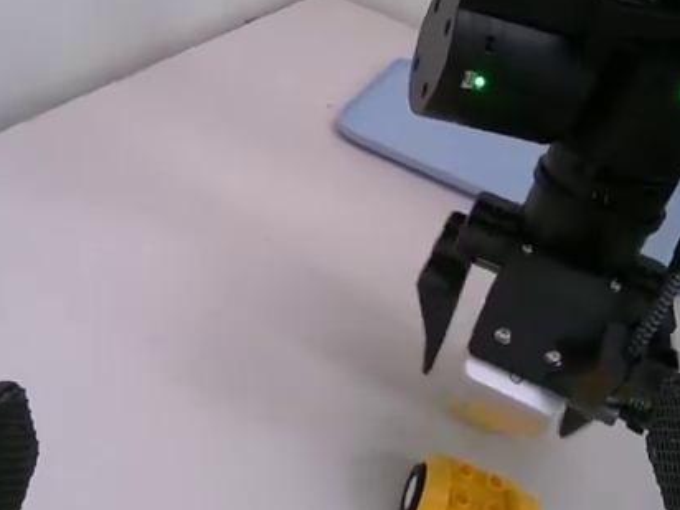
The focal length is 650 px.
The sideways and vertical offset from the gripper's axis to the round black wheel at [416, 479] is 3.6 cm to the right and 19.4 cm down.
The approach depth from the fingertips to the round black wheel at [416, 479] is about 14.6 cm.
